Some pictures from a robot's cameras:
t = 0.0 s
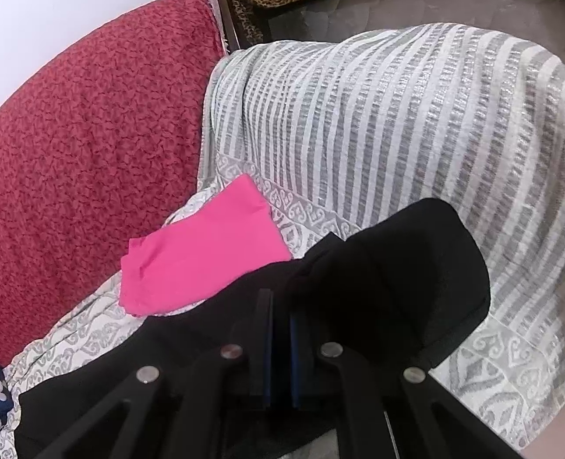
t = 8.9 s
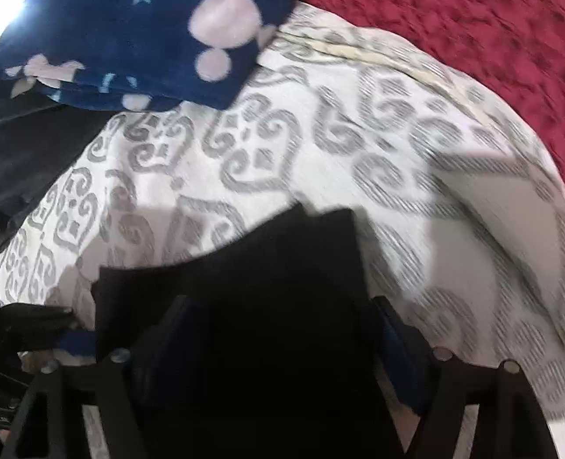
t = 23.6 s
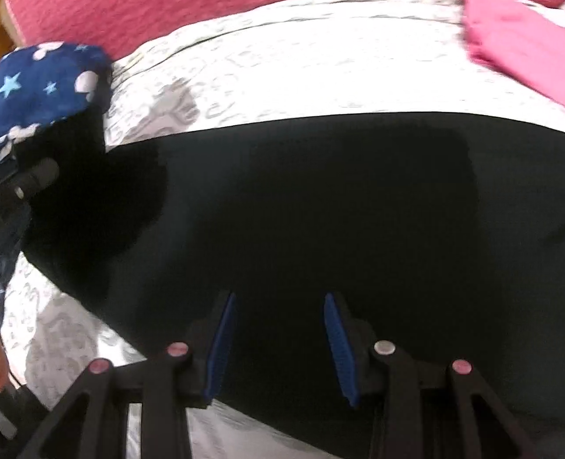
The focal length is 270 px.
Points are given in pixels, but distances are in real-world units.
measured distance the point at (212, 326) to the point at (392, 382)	2.6 inches
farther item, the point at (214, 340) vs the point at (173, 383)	The point at (214, 340)
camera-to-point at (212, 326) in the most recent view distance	3.7 inches
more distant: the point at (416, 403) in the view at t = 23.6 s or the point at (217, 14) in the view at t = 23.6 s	The point at (217, 14) in the view at t = 23.6 s
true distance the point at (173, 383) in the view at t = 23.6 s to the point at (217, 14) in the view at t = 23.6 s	17.3 inches
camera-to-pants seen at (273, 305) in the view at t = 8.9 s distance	5.7 inches
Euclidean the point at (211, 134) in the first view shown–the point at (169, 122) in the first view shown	3.4 inches
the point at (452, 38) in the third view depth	8.6 inches
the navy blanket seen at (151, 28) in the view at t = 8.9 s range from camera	6.2 inches
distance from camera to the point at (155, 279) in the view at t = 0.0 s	17.9 inches
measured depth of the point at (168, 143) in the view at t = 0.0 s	17.9 inches
